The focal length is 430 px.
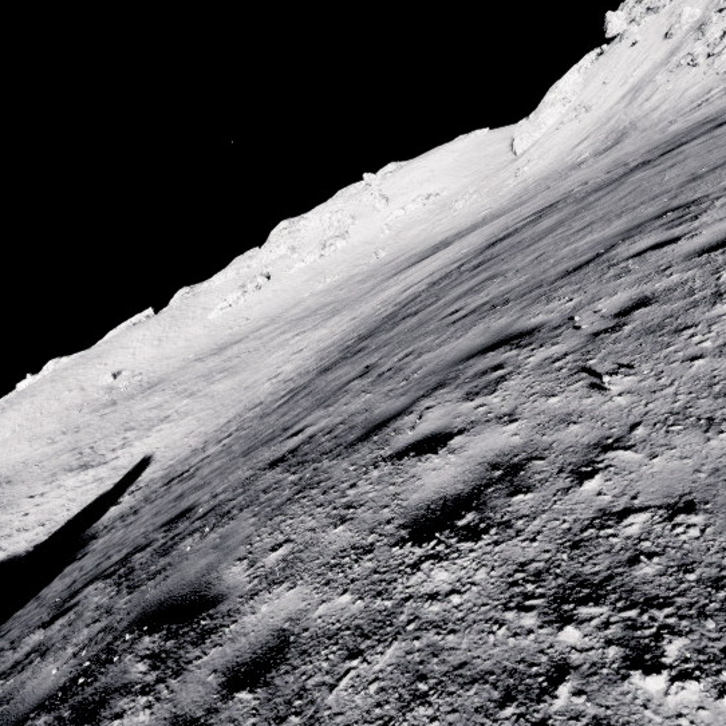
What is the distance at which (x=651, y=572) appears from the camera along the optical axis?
175 cm

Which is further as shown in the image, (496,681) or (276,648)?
(276,648)

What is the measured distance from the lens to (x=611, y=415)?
276cm

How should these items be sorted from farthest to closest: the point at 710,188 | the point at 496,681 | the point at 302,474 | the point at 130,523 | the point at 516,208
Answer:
the point at 516,208
the point at 130,523
the point at 710,188
the point at 302,474
the point at 496,681

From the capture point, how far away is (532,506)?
2.41 metres

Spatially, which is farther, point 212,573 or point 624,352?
point 212,573

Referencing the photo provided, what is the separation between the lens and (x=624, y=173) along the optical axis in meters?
16.0

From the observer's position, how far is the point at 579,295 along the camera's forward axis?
16.7ft

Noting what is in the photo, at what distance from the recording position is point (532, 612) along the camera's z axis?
185cm

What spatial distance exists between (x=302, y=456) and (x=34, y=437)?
64.9 meters

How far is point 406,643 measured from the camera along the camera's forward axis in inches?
79.9

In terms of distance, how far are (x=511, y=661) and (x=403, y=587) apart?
759 mm

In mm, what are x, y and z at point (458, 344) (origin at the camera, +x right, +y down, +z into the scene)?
(1378, -273, 6236)

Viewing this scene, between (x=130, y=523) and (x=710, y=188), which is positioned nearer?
(x=710, y=188)

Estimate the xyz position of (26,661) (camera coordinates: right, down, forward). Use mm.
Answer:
(-3747, 3302, 4766)

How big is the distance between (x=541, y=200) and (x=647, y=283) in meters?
24.6

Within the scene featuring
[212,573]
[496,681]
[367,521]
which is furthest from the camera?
[212,573]

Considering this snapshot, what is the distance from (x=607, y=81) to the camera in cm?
5119

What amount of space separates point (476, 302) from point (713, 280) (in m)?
5.21

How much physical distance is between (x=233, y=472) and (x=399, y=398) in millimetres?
3983

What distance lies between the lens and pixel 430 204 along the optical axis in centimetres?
6549

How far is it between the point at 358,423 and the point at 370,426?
1.74 ft

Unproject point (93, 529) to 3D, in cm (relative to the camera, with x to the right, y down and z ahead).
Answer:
(-1361, 836, 2148)
